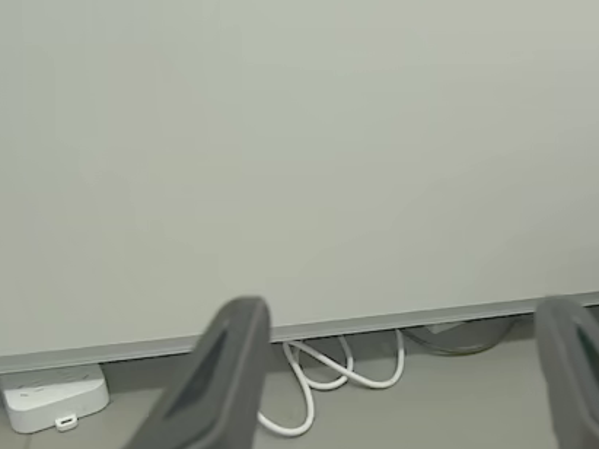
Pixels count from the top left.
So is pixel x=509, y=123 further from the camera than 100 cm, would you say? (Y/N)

N

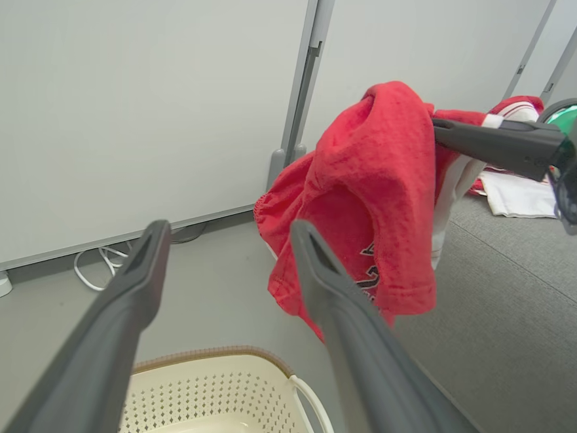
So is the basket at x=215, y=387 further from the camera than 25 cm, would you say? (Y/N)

Y

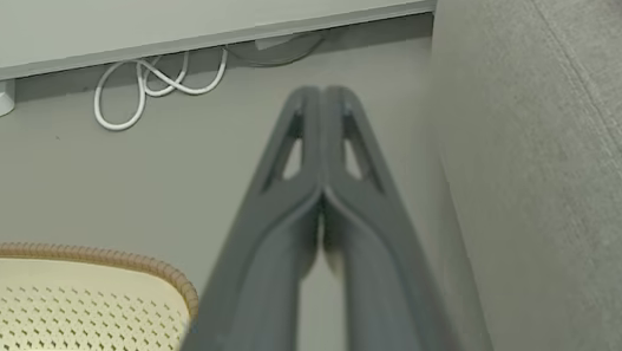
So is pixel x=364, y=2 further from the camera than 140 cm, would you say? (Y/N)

N

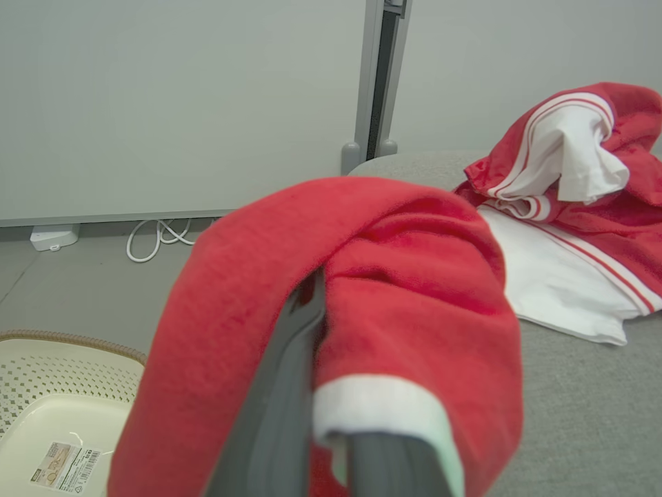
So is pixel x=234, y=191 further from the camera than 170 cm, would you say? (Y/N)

N

